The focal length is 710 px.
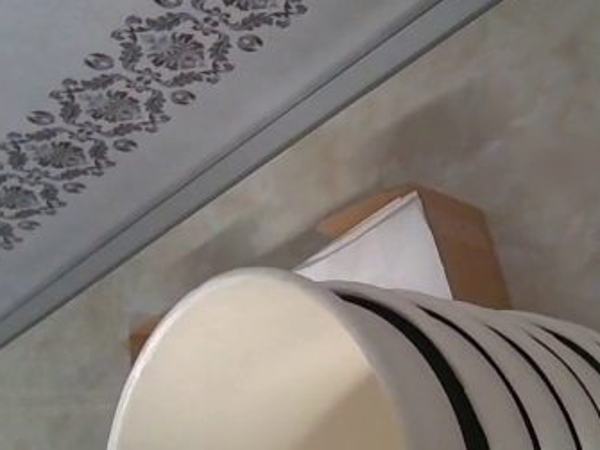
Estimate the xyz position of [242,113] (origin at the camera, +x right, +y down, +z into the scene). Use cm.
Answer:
(-3.5, -7.1, 47.0)

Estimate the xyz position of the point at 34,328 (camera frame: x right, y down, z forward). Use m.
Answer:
(-0.212, 0.085, 0.604)

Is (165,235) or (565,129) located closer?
(565,129)

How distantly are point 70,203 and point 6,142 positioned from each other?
0.271 feet

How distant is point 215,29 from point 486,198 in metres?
0.176

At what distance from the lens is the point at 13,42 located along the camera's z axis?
1.261 feet

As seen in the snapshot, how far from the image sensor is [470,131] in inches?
13.82

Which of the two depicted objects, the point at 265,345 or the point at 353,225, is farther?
the point at 353,225

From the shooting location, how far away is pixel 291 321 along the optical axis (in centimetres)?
13.9

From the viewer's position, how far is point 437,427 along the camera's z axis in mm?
98

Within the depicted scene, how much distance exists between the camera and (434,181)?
360 millimetres

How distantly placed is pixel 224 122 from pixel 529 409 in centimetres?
38.4

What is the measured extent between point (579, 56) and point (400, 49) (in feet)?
0.372

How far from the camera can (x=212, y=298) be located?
134mm

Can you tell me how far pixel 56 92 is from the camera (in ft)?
1.391

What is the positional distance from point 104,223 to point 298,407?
43.2cm

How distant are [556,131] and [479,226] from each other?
57mm

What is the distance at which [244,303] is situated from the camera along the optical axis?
134mm

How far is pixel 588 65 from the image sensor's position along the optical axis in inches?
12.35

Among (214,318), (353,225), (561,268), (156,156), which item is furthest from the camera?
(156,156)

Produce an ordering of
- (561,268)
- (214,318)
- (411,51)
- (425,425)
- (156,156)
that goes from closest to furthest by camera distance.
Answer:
(425,425) < (214,318) < (561,268) < (411,51) < (156,156)

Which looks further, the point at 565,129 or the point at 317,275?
the point at 317,275

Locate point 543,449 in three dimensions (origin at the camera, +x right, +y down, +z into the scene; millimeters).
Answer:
(40, 37, 111)
